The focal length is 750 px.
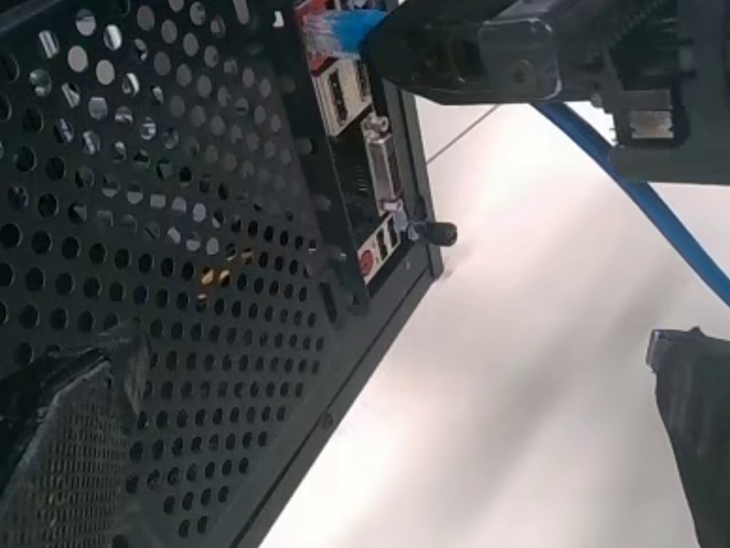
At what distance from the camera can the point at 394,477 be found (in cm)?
24.8

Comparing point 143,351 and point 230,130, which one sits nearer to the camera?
point 143,351

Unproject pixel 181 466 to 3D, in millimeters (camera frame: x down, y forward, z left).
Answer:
(53, 201, 50)

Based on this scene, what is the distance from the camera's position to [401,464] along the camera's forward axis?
25.2cm

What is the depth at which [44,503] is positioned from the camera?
0.221ft

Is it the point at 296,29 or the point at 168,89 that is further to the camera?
the point at 296,29

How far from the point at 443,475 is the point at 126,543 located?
10.4 cm

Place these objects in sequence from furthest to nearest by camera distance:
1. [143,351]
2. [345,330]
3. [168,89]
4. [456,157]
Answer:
[456,157], [345,330], [168,89], [143,351]

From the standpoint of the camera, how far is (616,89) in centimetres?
13.5

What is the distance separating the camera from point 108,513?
84mm

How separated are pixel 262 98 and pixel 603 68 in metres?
0.10

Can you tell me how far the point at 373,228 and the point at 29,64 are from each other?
15.0cm

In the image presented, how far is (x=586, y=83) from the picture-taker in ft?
0.45

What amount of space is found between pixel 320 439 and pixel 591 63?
16.9 centimetres

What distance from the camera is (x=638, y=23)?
0.13m

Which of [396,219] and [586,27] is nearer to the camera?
[586,27]

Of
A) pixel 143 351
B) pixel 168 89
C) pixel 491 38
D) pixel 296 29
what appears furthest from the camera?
pixel 296 29

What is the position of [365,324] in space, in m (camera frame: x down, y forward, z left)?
(0.019, 0.280, 0.000)

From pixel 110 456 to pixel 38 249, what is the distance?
83mm

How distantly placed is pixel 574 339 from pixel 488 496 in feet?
0.25

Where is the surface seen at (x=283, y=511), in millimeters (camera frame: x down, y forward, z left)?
(80, 246, 27)

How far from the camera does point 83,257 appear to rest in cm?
16.2

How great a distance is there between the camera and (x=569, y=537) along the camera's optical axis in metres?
0.22
